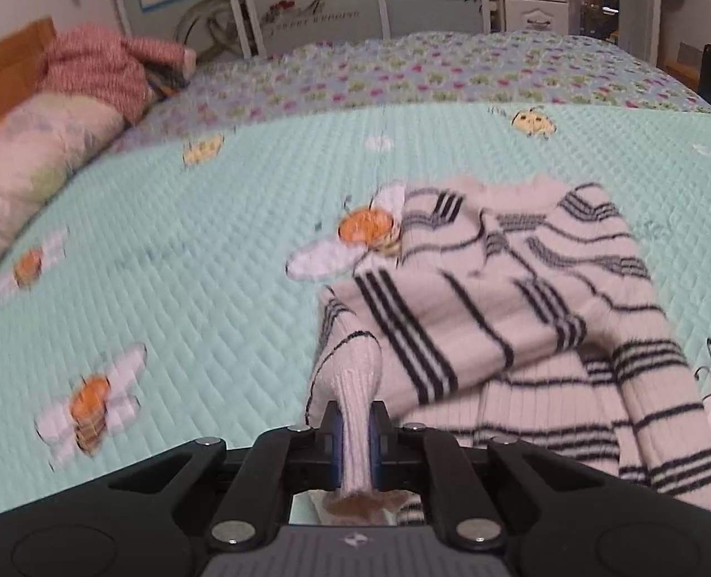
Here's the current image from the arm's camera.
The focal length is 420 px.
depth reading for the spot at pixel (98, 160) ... 814 millimeters.
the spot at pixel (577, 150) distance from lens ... 513 millimeters.
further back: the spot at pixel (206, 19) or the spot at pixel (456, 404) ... The spot at pixel (206, 19).
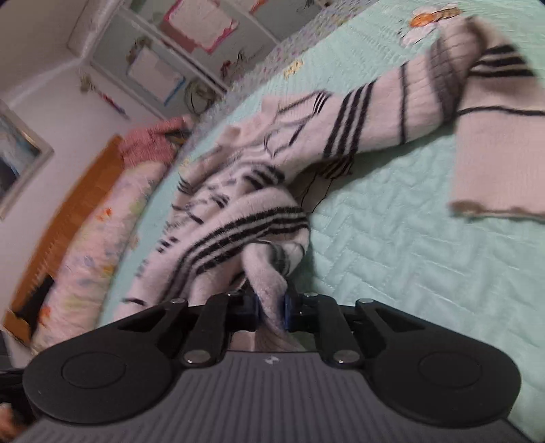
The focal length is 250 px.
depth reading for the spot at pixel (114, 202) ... 1099 millimeters.
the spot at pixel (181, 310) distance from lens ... 82 millimeters.
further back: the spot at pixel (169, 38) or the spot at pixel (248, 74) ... The spot at pixel (169, 38).
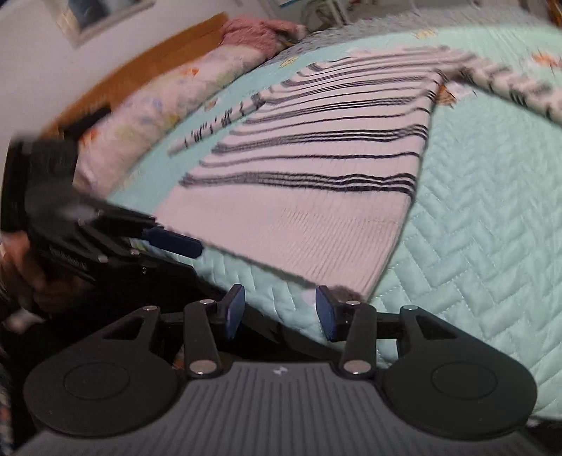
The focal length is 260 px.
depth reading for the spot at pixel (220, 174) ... 399 millimeters.
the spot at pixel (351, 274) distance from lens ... 177 millimeters.
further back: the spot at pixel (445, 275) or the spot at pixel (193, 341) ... The spot at pixel (445, 275).
